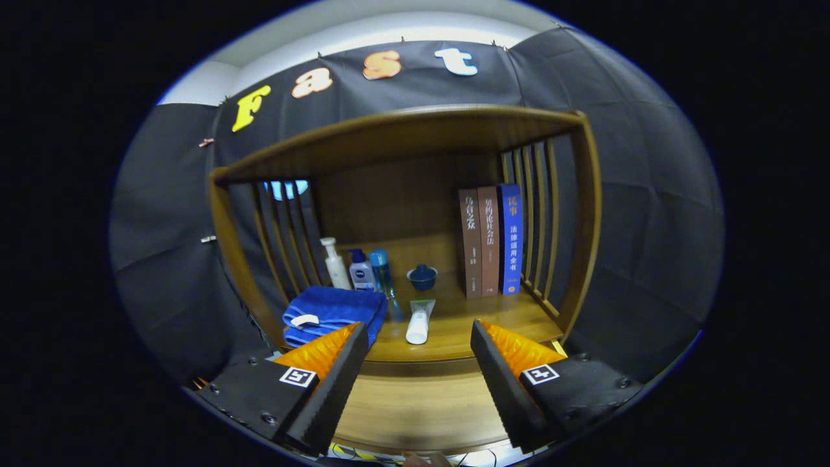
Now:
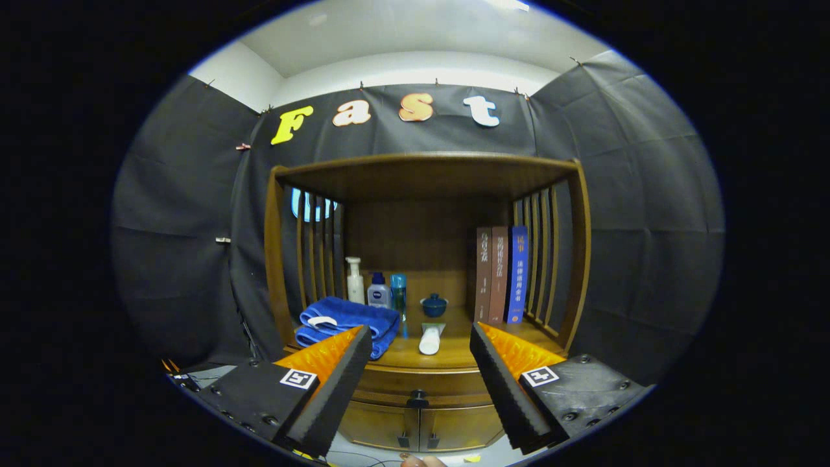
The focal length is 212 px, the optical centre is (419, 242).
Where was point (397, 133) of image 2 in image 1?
[364, 93]
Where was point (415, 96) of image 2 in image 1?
[379, 54]
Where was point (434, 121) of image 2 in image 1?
[404, 75]
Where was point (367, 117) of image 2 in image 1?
[328, 82]
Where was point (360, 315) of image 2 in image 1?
[342, 305]
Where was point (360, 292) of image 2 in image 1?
[341, 274]
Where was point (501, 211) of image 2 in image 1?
[488, 164]
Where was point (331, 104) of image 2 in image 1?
[288, 78]
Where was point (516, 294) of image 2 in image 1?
[511, 263]
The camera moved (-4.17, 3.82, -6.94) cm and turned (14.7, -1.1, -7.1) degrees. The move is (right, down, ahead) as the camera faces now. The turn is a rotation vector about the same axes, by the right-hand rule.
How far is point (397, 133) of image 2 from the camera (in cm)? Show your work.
Same point in image 1: (364, 93)
Lens distortion: too large to triangulate
Estimated depth ≈ 98.4 cm
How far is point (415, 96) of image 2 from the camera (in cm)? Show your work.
Same point in image 1: (379, 54)
Lens distortion: too large to triangulate
Estimated depth ≈ 98.0 cm
